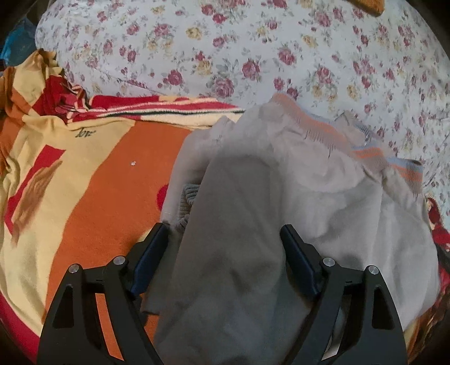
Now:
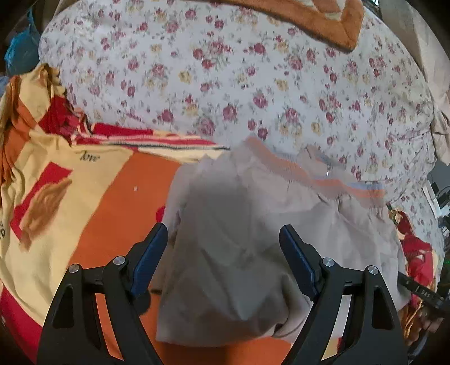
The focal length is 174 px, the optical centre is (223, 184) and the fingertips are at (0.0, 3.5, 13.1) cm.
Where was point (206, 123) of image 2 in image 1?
[223, 83]
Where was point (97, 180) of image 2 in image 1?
[90, 158]
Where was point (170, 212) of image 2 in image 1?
[174, 191]
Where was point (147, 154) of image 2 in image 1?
[150, 122]
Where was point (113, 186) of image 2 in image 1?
[107, 162]
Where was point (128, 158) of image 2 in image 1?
[128, 130]
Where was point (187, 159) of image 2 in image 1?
[199, 125]
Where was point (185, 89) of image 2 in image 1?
[195, 46]
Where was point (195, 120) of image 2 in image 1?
[208, 80]
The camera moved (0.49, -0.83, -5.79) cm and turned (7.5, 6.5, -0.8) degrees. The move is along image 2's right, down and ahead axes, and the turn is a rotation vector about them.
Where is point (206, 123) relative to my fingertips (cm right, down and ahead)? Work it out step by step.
Match in image 1: (223, 83)
Lens distortion: too large to triangulate
Depth: about 28.9 cm
Right of the camera: about -2.8 cm
Down from the camera: about -10.6 cm
Offset = (right, down, depth) - fingertips = (-2.8, -10.6, 28.9) - (0.0, 3.5, 13.1) = (-2.8, -14.1, 15.8) cm
Between the fingers? no
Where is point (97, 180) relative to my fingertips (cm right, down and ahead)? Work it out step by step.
Match in image 1: (90, 158)
Lens distortion: too large to triangulate
Depth: about 20.2 cm
Right of the camera: about -17.9 cm
Down from the camera: about -0.5 cm
Offset = (right, down, depth) - fingertips = (-17.9, -0.5, 20.2) - (0.0, 3.5, 13.1) = (-17.9, -4.0, 7.1) cm
Between the fingers? no
